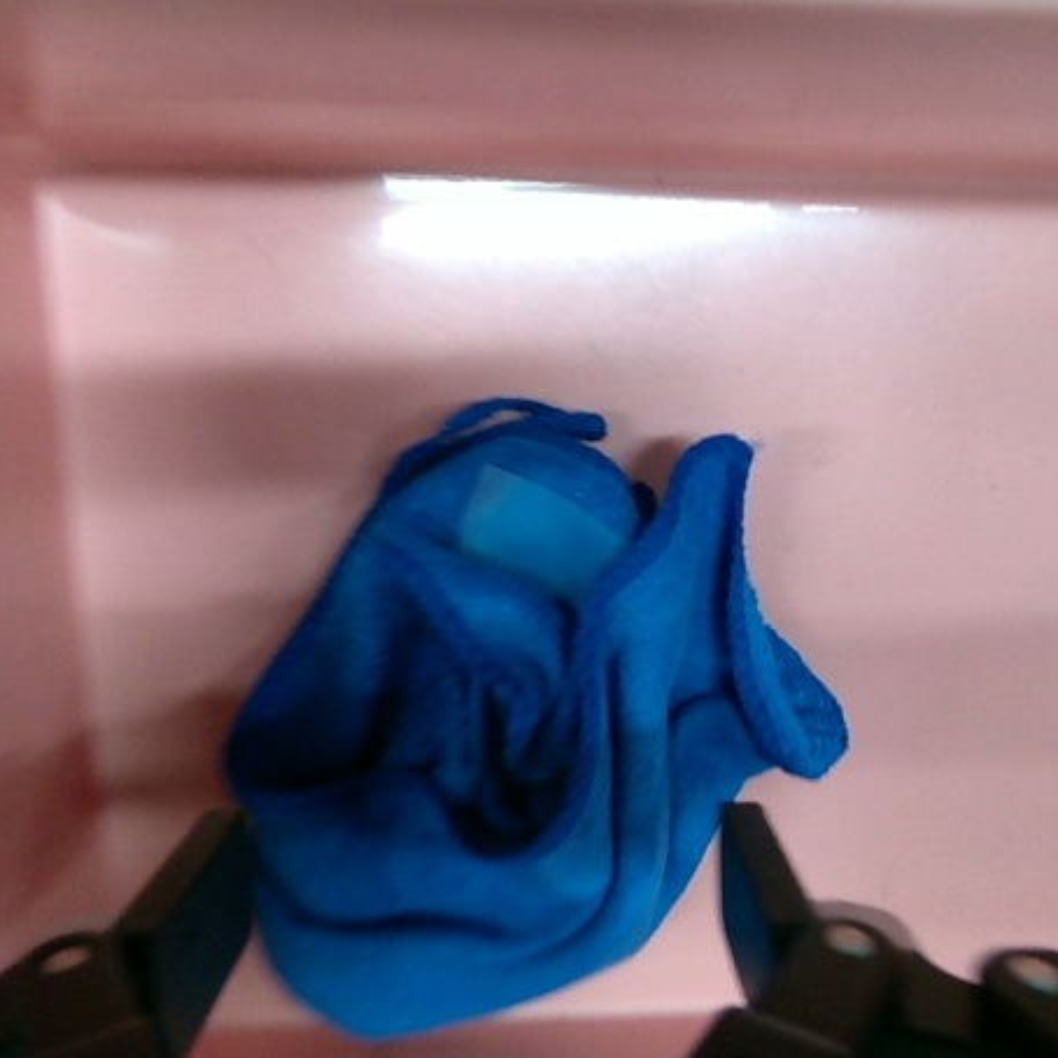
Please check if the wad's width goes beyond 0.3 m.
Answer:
no
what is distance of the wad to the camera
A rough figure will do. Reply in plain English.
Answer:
The camera's distance to the wad comes out to 0.20 m.
